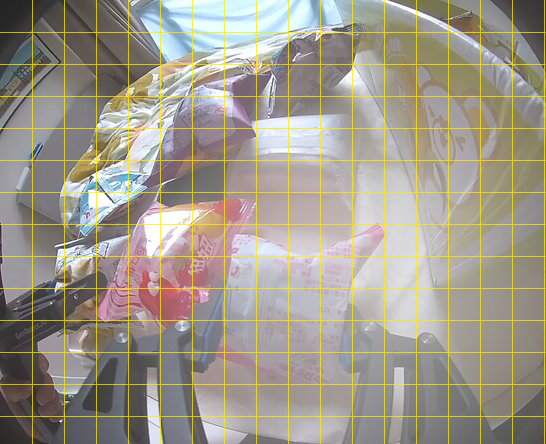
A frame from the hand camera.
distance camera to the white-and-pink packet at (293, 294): 8.5 cm.
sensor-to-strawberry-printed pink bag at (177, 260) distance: 11.2 cm.
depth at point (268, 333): 8.5 cm.
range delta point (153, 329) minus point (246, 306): 6.7 cm.
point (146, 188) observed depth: 19.7 cm.
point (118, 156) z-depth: 70.0 cm.
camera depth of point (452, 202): 6.8 cm.
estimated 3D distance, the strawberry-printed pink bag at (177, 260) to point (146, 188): 13.6 cm.
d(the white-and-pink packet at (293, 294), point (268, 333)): 2.1 cm.
